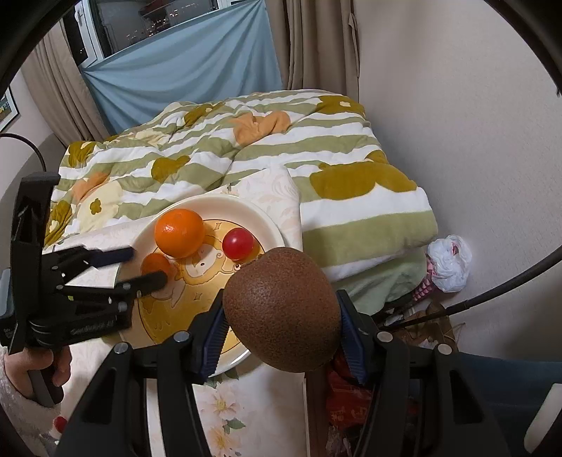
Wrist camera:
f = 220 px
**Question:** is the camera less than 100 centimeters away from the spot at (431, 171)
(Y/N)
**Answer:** Y

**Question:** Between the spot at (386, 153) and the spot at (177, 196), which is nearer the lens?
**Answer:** spot at (177, 196)

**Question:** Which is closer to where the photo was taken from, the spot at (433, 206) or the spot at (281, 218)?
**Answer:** spot at (281, 218)

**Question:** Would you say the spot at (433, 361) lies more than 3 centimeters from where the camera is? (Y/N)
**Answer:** Y

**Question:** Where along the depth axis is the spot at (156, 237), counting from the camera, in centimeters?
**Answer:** 21

